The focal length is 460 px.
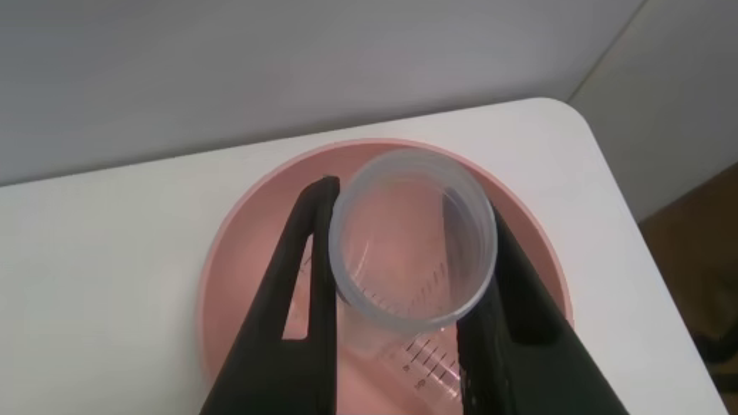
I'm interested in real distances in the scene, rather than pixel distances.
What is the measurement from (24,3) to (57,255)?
5.50 inches

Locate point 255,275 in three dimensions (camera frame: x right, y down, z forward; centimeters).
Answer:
(-5.3, 3.2, 21.3)

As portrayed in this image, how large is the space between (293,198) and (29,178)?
0.577 ft

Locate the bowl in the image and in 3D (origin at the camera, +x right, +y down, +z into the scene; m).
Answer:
(243, 253), at (-0.056, 0.021, 0.203)

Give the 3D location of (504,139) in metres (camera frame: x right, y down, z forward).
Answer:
(0.088, -0.044, 0.305)

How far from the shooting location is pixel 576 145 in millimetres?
308

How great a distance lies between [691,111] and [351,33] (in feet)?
1.213

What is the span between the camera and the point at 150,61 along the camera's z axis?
21.3 centimetres

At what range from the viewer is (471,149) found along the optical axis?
30.0 cm

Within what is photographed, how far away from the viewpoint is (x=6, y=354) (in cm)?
22.9

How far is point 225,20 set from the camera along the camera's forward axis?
0.203 meters

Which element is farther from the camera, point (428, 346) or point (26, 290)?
point (26, 290)

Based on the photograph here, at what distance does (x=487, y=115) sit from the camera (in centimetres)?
31.2

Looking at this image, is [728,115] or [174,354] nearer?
[174,354]

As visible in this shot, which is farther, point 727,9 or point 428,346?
point 727,9

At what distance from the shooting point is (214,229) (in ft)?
0.871

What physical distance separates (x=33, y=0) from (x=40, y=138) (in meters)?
0.094

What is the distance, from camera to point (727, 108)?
45.4cm
